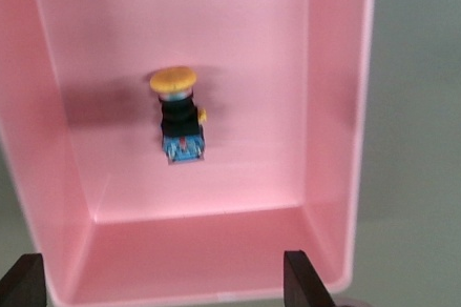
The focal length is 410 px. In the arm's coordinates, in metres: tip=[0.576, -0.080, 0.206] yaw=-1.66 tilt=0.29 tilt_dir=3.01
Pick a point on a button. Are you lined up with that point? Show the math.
Button: at (180, 114)
Going straight down, the gripper lands at: (178, 97)
Gap right in the picture ≈ 0.000 m
Gap up in the picture ≈ -0.016 m
Picture right, in the arm's axes = (cos(yaw), sin(yaw)) = (cos(-1.66), sin(-1.66)) = (-0.089, -0.996)
Picture up, in the arm's axes = (-sin(yaw), cos(yaw)) = (0.996, -0.089)
Move = gap right · picture right + gap up · picture up = 0.000 · (-0.089, -0.996) + (-0.016) · (0.996, -0.089) = (-0.016, 0.001) m
New position = tip + move = (0.576, -0.080) + (-0.016, 0.001) = (0.560, -0.079) m
Length of the move = √((-0.016)² + 0.001²) = 0.016 m
Lined up (within 0.02 m)? 0.016 < 0.02, so yes
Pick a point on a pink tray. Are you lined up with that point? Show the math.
Pink tray: at (348, 67)
Going straight down, the gripper lands at: (178, 97)
Gap right in the picture ≈ 0.113 m
Gap up in the picture ≈ 0.040 m
Picture right, in the arm's axes = (cos(yaw), sin(yaw)) = (cos(-1.66), sin(-1.66)) = (-0.089, -0.996)
Picture up, in the arm's axes = (-sin(yaw), cos(yaw)) = (0.996, -0.089)
Move = gap right · picture right + gap up · picture up = 0.113 · (-0.089, -0.996) + 0.040 · (0.996, -0.089) = (0.030, -0.116) m
New position = tip + move = (0.576, -0.080) + (0.030, -0.116) = (0.606, -0.196) m
Length of the move = √(0.030² + (-0.116)²) = 0.120 m
Lined up (within 0.02 m)? 0.120 ≥ 0.02, so no
